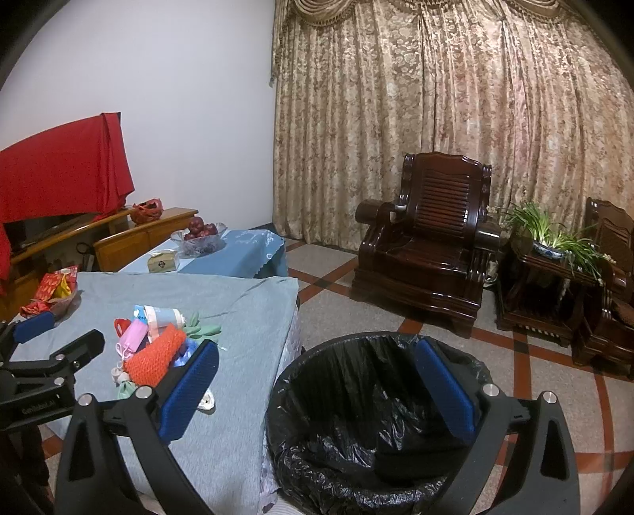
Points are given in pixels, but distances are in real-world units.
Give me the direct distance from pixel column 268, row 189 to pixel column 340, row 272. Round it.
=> 1.4m.
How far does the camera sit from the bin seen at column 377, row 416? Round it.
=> 0.4m.
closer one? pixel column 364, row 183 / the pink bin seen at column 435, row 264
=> Pink bin not found.
